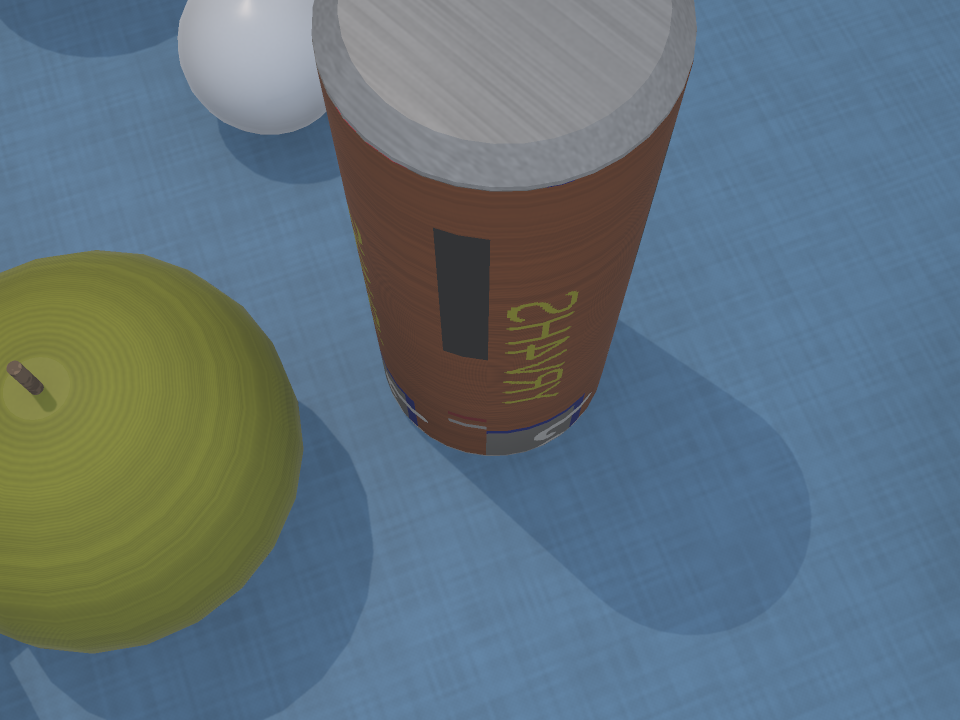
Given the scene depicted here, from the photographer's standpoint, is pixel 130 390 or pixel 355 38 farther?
pixel 130 390

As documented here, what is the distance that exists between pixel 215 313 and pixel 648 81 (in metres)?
0.104

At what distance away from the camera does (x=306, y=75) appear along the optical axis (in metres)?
0.271

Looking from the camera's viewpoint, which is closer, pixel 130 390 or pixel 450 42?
pixel 450 42

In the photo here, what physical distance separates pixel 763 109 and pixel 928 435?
96 mm

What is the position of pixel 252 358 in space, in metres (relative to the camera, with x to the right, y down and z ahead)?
(-0.044, 0.000, 0.219)

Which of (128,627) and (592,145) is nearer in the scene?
(592,145)

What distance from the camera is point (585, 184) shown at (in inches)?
5.95

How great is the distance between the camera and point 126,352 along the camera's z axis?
0.662 ft

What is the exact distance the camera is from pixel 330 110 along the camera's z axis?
0.158 meters

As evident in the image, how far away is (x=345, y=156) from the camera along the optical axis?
16.5 cm

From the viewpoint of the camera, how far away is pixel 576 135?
0.480 ft

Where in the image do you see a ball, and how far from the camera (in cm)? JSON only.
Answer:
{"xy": [252, 62], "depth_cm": 26.5}

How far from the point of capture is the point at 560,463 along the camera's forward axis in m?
0.269

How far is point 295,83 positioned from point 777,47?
132 mm

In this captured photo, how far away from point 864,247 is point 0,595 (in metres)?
0.214

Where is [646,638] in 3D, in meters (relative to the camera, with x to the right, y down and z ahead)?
(0.037, 0.062, 0.255)

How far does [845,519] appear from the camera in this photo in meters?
0.264
